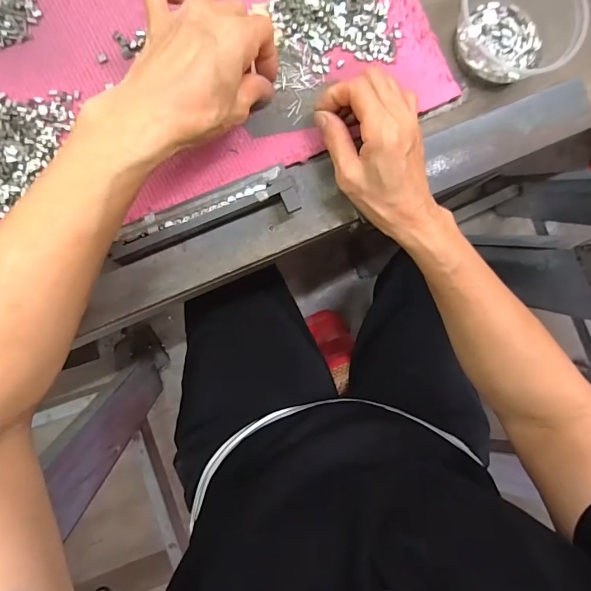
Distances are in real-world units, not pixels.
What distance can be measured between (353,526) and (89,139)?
0.920ft

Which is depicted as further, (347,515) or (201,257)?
(201,257)

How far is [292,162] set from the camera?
13.30 inches

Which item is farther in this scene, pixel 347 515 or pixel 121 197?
pixel 347 515

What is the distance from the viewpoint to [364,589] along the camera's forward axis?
0.215 metres

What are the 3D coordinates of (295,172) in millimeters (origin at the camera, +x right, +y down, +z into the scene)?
(0, -107, 346)

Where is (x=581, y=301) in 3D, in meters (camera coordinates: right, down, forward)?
(0.363, 0.008, 0.494)

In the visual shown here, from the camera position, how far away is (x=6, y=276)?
0.213 m

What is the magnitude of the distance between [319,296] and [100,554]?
0.813 m

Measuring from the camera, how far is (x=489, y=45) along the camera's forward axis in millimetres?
349

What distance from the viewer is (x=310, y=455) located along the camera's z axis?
365mm

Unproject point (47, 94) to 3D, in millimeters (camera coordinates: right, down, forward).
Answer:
(-192, -157, 318)

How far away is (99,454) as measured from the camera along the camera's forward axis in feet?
2.316

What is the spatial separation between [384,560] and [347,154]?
0.879ft

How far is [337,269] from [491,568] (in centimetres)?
89.2

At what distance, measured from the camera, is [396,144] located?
27.7 centimetres

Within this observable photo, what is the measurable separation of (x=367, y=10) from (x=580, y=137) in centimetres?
112.8

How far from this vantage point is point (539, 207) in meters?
0.899

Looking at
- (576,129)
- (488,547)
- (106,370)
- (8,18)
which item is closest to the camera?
(488,547)

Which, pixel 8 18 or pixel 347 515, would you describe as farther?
pixel 8 18

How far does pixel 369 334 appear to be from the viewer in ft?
1.996

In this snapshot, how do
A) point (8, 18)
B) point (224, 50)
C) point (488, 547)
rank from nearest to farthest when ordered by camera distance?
point (488, 547) < point (224, 50) < point (8, 18)

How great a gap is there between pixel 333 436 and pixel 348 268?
0.713 meters
